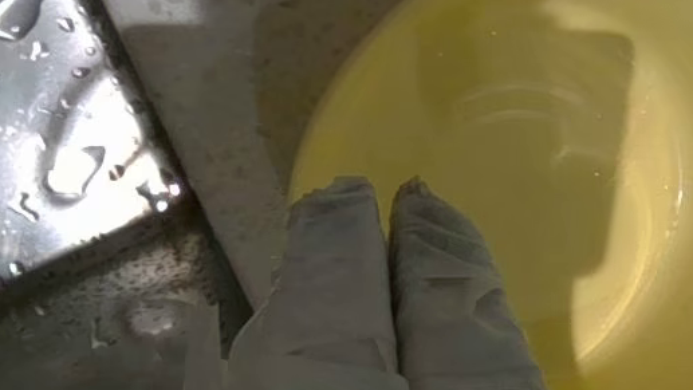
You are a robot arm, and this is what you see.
Query: What distance is the yellow-green bowl at (642, 196) from the camera at? No need to be exact.
Result: Depth: 21 centimetres.
Query: Find the depth of pixel (46, 58). No need to be exact.
Result: Close to 40 centimetres.
Query: How far off is pixel (217, 209) from whoever took this picture? No need to be exact.
Result: It's about 21 centimetres away.
Query: Give me the direct distance from pixel (235, 192) to the yellow-green bowl at (642, 196). No need to be exact.
Result: I get 10 centimetres.
Query: Give me the depth of pixel (681, 270). No need to be exact.
Result: Roughly 21 centimetres from the viewpoint.
Query: Between pixel (618, 75) and pixel (217, 209), how far is it? No need to be exact.
Result: 10 centimetres
Query: How far from pixel (385, 3) is pixel (271, 30)? No need to be exact.
Result: ~3 centimetres
